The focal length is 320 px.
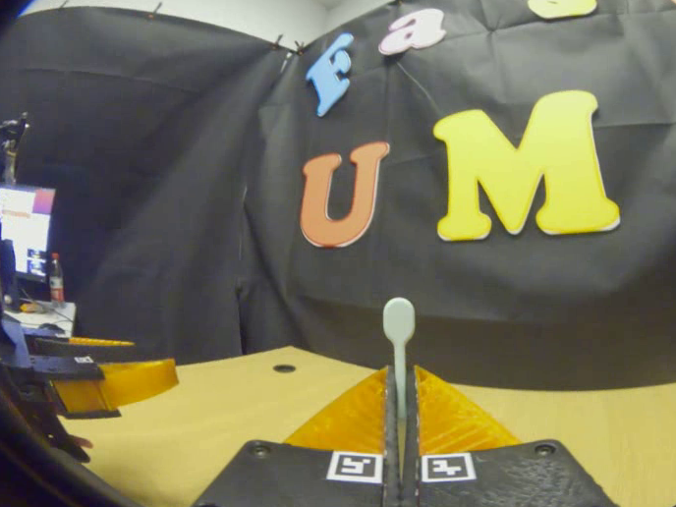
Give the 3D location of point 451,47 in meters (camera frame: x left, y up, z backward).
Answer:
(-0.278, 0.641, -0.645)

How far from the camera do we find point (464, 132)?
592 mm

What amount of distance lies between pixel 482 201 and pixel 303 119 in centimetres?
78.0

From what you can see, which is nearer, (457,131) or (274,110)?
(457,131)

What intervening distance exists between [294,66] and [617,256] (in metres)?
1.446

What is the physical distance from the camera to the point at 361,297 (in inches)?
28.77

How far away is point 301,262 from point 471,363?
56.3cm

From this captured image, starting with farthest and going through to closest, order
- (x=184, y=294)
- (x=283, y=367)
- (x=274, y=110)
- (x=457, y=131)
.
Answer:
1. (x=274, y=110)
2. (x=184, y=294)
3. (x=283, y=367)
4. (x=457, y=131)

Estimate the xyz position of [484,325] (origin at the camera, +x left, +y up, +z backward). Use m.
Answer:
(-0.260, -0.155, -0.514)

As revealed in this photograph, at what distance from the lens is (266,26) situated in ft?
4.814

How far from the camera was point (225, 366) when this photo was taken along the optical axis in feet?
2.412

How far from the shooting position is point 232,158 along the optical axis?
45.12 inches

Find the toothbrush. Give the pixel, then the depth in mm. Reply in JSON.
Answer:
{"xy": [398, 340], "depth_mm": 139}

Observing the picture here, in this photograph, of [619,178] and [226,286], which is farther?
[226,286]

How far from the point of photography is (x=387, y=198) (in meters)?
0.721

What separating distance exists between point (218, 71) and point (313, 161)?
739 mm

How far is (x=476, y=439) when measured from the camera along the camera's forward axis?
0.077m

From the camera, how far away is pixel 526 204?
485mm
